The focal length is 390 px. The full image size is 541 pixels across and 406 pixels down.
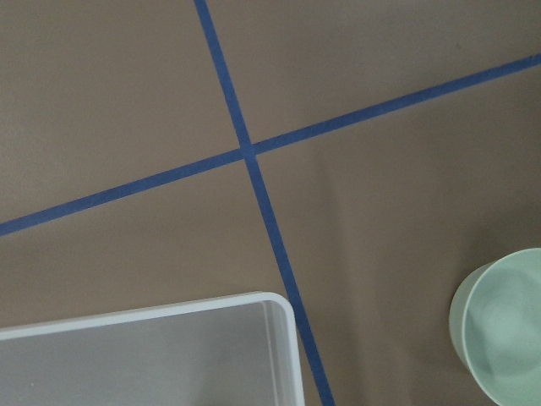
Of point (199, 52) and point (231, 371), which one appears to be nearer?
point (231, 371)

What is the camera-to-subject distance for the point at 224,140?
0.33m

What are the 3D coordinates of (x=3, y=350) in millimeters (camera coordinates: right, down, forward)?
(-209, 114, 306)

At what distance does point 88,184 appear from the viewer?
12.76 inches

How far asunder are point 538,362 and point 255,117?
0.30 metres

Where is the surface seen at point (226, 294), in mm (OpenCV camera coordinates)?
(-35, 72, 317)

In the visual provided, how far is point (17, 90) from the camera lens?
0.33 metres

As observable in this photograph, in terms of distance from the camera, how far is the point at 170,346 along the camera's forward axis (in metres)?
0.31

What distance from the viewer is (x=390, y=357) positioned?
315 mm

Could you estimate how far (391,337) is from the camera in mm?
317

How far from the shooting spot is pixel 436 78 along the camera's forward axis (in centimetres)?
34.2

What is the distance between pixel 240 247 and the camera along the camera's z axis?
1.054 ft

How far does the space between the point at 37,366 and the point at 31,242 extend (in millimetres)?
98

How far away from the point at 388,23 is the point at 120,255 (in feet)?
0.99

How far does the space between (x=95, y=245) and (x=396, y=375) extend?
263 millimetres

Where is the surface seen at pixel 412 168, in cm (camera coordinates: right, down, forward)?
(11.9, -3.1, 33.2)

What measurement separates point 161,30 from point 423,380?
1.194ft

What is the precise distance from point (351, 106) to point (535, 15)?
19.0 cm

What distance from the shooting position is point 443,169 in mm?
333
